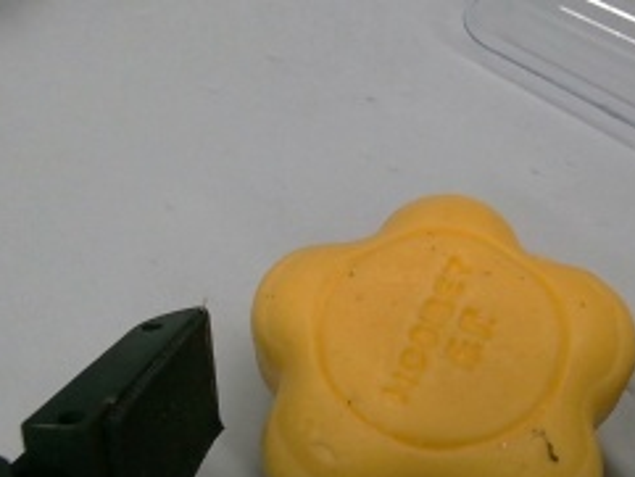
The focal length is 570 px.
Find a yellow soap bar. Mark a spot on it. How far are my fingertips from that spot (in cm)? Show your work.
Where the fingertips would meet: pixel (431, 360), depth ~ 11.2 cm
Yellow soap bar: pixel (446, 346), depth ~ 8.5 cm
Forward = object depth - fingertip depth = 8.5 - 11.2 = -2.7 cm
Right of the fingertips ~ 0.0 cm
Down from the fingertips ~ -0.4 cm
Distance = sqrt(forward**2 + right**2 + down**2) = sqrt((-2.7)**2 + 0.0**2 + (-0.4)**2) = 2.7 cm
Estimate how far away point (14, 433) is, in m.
0.12
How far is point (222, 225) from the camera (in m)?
0.14
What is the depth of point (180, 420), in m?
0.08
